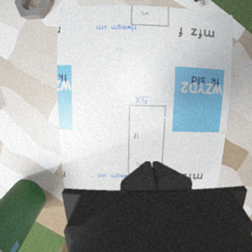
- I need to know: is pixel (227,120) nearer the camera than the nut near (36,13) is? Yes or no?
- No
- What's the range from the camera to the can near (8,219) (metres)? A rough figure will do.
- 0.20 m
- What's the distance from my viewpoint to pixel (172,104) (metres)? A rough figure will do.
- 0.26 m
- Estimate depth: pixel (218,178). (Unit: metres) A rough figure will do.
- 0.29 m
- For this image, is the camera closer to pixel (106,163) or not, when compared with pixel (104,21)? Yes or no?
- No
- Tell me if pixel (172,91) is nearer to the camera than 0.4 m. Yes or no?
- Yes
